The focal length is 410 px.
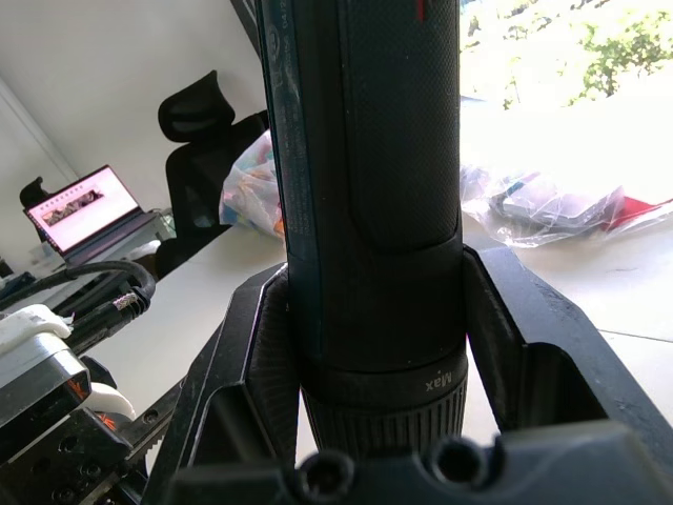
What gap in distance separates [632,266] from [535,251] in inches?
2.56

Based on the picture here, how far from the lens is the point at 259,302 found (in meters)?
0.079

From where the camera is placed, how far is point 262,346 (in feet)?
0.230

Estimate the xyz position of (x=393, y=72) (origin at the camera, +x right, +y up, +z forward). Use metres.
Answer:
(0.009, 0.027, 0.063)

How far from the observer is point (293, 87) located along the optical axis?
6.7 centimetres

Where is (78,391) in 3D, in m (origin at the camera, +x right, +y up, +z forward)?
(-0.083, -0.045, 0.130)

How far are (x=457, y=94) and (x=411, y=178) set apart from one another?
1.8 centimetres

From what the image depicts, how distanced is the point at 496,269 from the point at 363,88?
0.039m

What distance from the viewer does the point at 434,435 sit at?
0.086 m

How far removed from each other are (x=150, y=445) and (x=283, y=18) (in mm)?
160

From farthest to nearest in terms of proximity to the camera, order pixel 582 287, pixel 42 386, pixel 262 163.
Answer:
pixel 262 163, pixel 582 287, pixel 42 386

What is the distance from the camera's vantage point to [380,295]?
0.074 m

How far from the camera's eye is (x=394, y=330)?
0.250ft

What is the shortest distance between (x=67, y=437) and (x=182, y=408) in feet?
0.390

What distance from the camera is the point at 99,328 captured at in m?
0.151

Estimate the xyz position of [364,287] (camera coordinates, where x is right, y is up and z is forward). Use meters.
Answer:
(0.005, -0.007, 0.073)

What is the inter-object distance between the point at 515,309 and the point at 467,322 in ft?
0.062

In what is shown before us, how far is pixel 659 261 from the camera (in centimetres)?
26.9

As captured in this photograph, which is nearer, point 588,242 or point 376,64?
point 376,64

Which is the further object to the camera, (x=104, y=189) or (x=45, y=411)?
(x=104, y=189)

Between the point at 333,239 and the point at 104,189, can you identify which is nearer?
the point at 333,239

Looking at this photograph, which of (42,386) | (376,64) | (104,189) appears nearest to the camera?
(376,64)

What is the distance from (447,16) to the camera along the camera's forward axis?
0.064 metres
